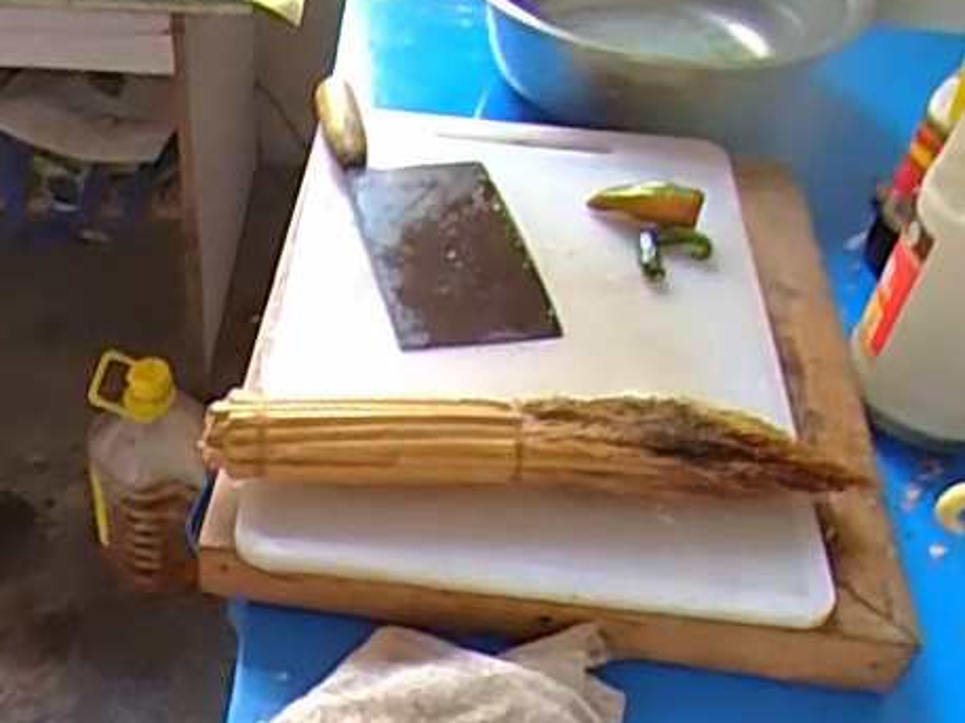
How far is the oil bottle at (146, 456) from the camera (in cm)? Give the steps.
Edges: (146, 355), (146, 590)
Real size across the view ≈ 29.8 cm
Size in the image = 590 - 355 = 235 px
Focal length ≈ 1210 px
Depth = focal length · real size / size in the image = 1210 · 29.8 / 235 = 153.4 cm
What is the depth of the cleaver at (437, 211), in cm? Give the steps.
Edges: (339, 77), (437, 349)
Real size across the view ≈ 20.4 cm
Size in the image = √((437 - 339)² + (349 - 77)²) = 289 px
Depth = focal length · real size / size in the image = 1210 · 20.4 / 289 = 85.4 cm
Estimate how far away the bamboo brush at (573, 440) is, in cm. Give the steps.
Edges: (203, 457), (845, 466)
Real size across the view ≈ 35.7 cm
Size in the image = √((845 - 203)² + (466 - 457)²) = 642 px
Depth = focal length · real size / size in the image = 1210 · 35.7 / 642 = 67.3 cm
